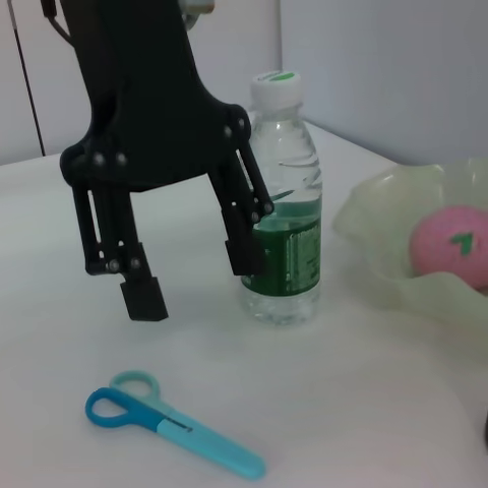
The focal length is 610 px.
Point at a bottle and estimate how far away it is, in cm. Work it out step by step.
Pixel: (281, 297)
Edge pixels: (280, 324), (285, 72)
Size in pixels = √((285 - 280)² + (324 - 72)²) = 252 px
Physical size ≈ 17.9 cm
Depth = focal length · physical size / size in pixels = 610 · 17.9 / 252 = 43.3 cm
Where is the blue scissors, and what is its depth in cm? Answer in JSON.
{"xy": [147, 412], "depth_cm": 38.2}
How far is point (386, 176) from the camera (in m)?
0.536
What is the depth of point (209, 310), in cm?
48.6
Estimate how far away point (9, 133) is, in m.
0.843
